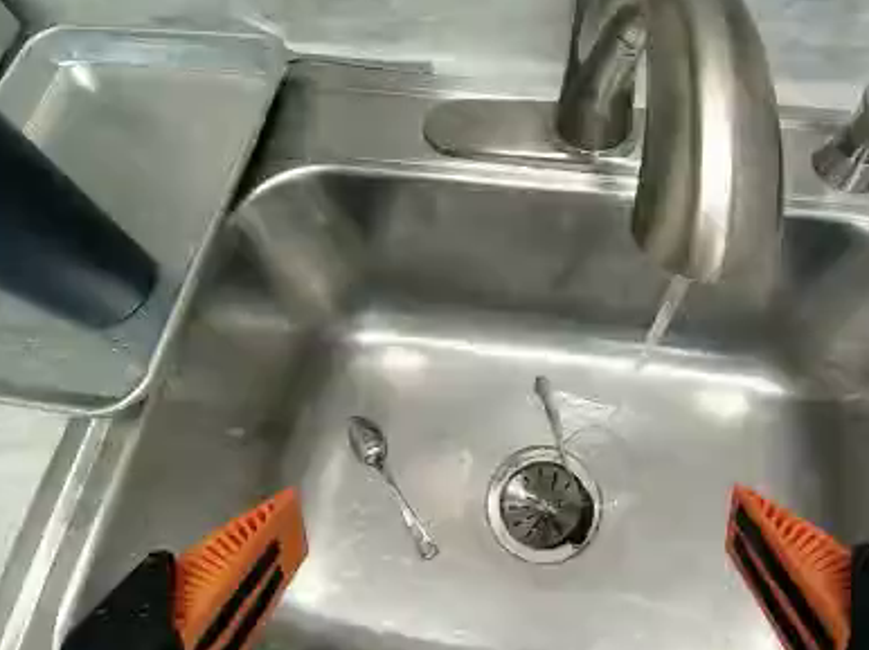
[request] Which side of the photo is the metal tray at (147,113) on, left or right?
[reply] Left.
[request] To slide the faucet at (658,1) away from the centre of the photo, which side of it should I push, left or right?
[reply] Left.
[request] If this photo were rotated 90 degrees counterclockwise, would the metal tray at (147,113) end up nearer the top or bottom?
[reply] Bottom.
